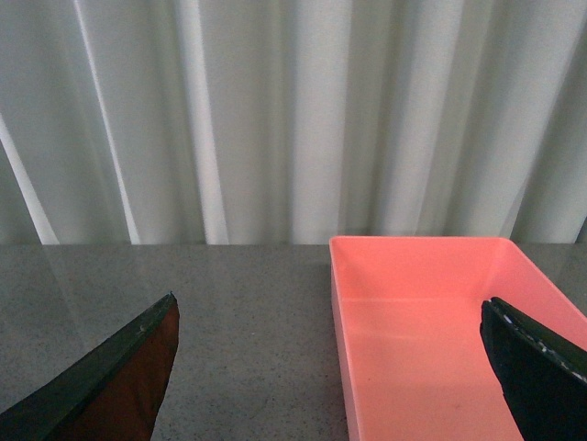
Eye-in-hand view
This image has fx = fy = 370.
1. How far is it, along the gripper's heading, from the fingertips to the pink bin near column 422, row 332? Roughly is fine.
11 inches
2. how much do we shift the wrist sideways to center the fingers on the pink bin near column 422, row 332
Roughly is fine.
right 6 inches
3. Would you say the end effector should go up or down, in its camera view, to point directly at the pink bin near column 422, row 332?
down
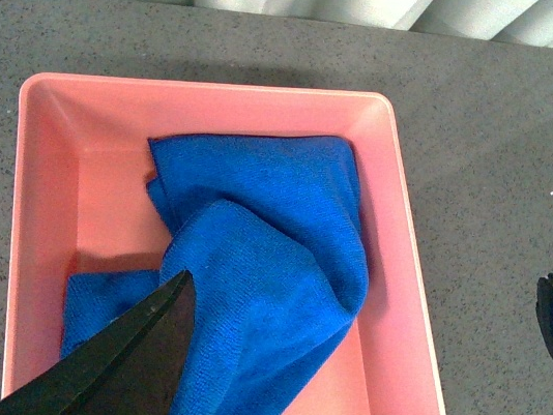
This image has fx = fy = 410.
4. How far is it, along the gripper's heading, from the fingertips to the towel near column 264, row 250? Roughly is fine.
6 inches
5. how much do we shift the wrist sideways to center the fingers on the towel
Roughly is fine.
left 2 inches
